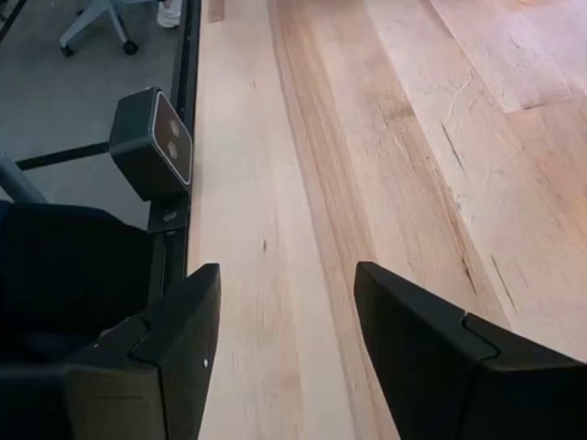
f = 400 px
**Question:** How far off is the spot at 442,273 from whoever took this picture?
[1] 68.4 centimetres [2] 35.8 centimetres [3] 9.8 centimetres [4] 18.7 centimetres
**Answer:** [4]

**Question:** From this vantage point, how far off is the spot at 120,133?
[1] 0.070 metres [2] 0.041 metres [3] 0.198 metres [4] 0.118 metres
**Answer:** [3]

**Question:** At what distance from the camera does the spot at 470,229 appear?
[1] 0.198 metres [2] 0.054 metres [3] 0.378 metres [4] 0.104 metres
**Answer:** [1]

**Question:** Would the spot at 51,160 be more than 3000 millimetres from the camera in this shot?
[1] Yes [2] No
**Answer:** [2]

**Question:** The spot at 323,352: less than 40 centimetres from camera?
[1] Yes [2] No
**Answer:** [1]

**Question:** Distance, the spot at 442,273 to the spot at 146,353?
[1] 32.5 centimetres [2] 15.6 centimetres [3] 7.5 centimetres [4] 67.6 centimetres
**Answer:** [2]

